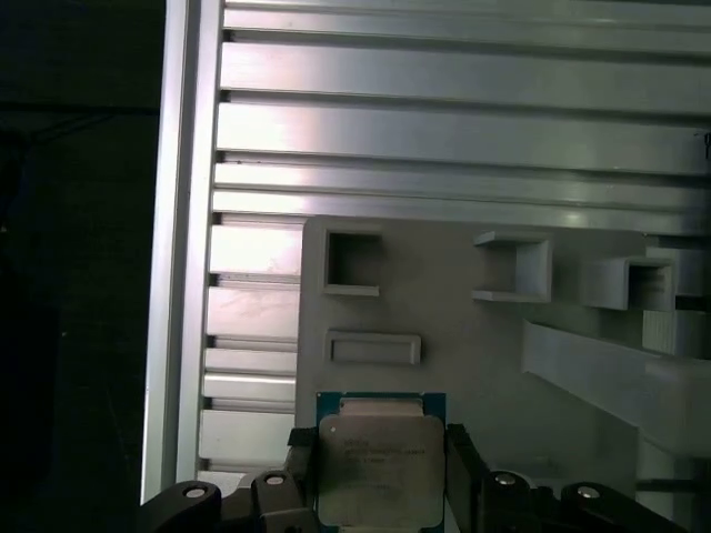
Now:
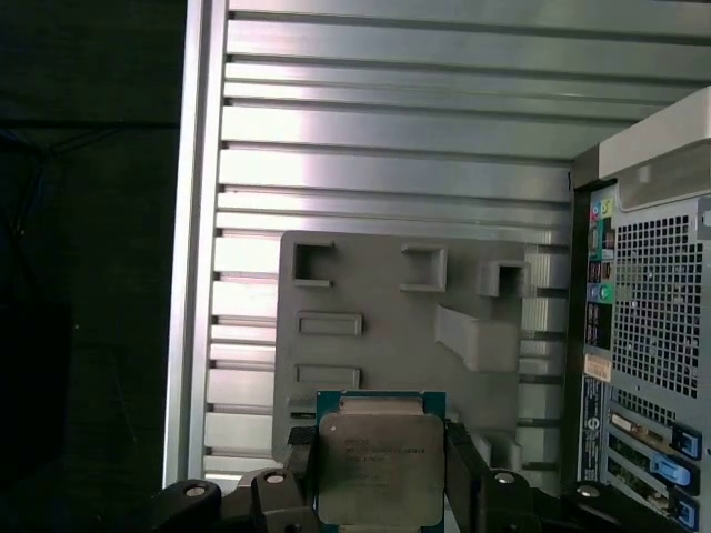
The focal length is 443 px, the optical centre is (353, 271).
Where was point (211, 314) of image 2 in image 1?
[205, 334]
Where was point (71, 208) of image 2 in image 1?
[58, 203]
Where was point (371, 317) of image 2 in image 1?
[432, 337]
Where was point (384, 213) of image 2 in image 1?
[448, 192]
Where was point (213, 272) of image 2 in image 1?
[208, 274]
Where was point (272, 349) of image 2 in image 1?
[291, 381]
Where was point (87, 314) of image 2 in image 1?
[75, 320]
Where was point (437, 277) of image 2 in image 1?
[532, 280]
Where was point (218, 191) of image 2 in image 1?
[215, 161]
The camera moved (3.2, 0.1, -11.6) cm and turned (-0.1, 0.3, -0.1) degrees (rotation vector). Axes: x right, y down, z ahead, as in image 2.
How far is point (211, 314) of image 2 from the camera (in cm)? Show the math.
In image 1: (205, 334)
Lens distortion: small
Corrected for the turn = (205, 334) rotated by (0.1, -0.3, 0.1) degrees = (202, 333)
Parallax in y = 333 - 314 = 19 px
Pixels from centre = 333 - 271 = 62 px
Depth = (focal length * move down - pixels from centre * move ahead) / parallax = (443 * 0.1 - 62 * (-11.6)) / 19 = (44.3 - (-719.2)) / 19 = 763.5 / 19 = 40.2 cm
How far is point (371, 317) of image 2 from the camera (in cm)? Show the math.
In image 1: (432, 337)
Lens distortion: small
Corrected for the turn = (432, 337) rotated by (0.1, -0.3, 0.1) degrees = (429, 336)
Parallax in x = 429 - 371 = 58 px
Pixels from centre = 429 - 353 = 76 px
Depth = (focal length * move right - pixels from centre * move ahead) / parallax = (443 * 3.2 - 76 * (-11.6)) / 58 = (1417.6 - (-881.6)) / 58 = 2299.2 / 58 = 39.6 cm
